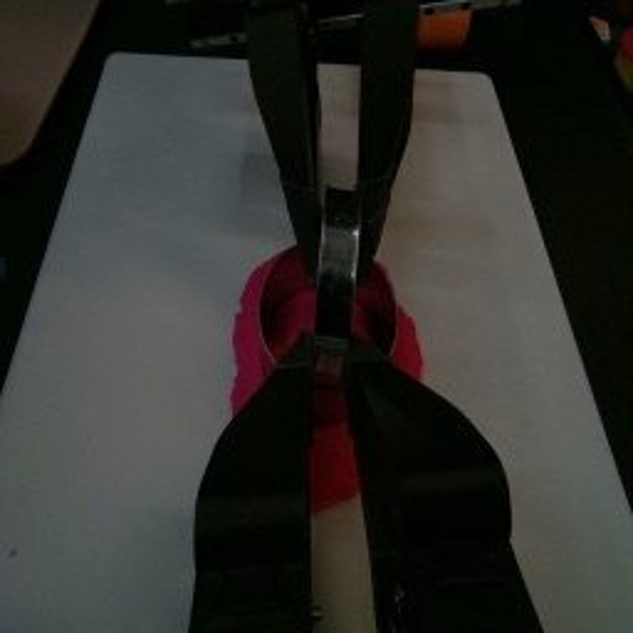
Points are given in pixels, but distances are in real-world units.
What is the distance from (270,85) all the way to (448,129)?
0.113m

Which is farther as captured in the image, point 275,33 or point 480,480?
point 275,33

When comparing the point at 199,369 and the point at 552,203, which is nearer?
the point at 199,369

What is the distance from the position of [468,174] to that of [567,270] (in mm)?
60

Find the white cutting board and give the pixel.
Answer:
(149, 250)

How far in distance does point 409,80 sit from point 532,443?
11.6 cm

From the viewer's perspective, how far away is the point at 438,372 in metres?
0.163

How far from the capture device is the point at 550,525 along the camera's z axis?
0.476 feet

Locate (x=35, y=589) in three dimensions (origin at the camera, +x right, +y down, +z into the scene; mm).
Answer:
(-93, 66, 126)

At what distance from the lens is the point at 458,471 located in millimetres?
76

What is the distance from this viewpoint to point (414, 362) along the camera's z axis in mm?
155

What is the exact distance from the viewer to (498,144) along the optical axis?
8.21 inches

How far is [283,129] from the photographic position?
142mm

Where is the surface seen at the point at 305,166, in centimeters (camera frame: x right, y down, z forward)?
(-0.5, -4.3, 14.2)

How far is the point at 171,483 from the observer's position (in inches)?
5.53

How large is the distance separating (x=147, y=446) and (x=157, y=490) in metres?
0.013

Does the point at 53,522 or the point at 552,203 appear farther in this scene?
the point at 552,203

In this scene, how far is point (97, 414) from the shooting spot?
146 mm
